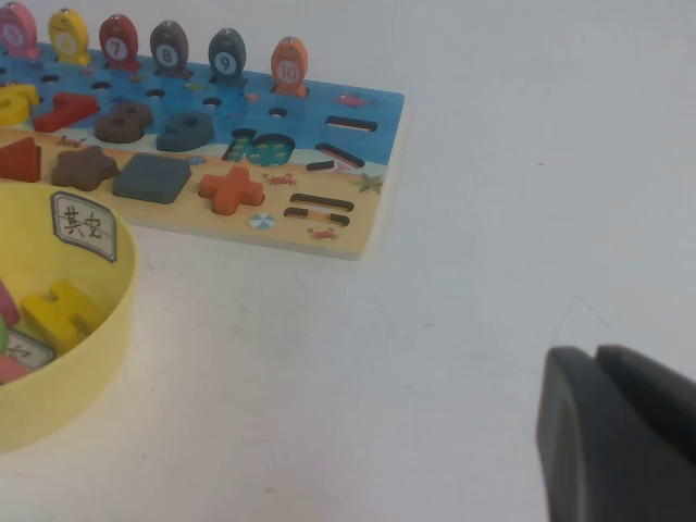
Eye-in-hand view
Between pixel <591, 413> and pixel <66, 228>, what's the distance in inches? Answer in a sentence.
I get 10.1 inches.
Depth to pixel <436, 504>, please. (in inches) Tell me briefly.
About 9.3 inches.
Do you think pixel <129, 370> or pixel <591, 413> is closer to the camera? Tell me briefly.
pixel <591, 413>
